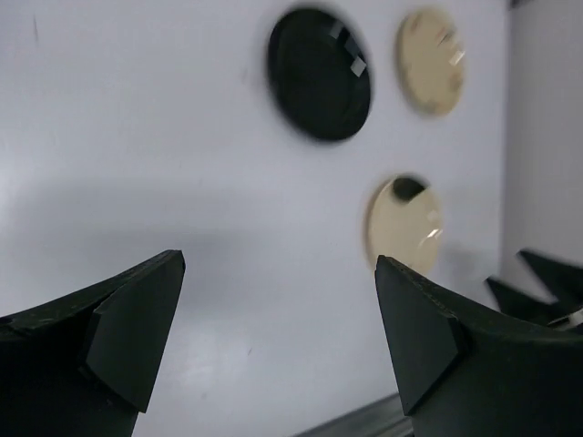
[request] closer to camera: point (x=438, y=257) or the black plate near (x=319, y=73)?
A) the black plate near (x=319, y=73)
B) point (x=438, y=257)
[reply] A
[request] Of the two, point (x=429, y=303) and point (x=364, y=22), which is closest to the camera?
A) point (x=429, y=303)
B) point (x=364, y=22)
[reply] A
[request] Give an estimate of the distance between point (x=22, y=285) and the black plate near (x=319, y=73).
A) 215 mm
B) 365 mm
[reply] B
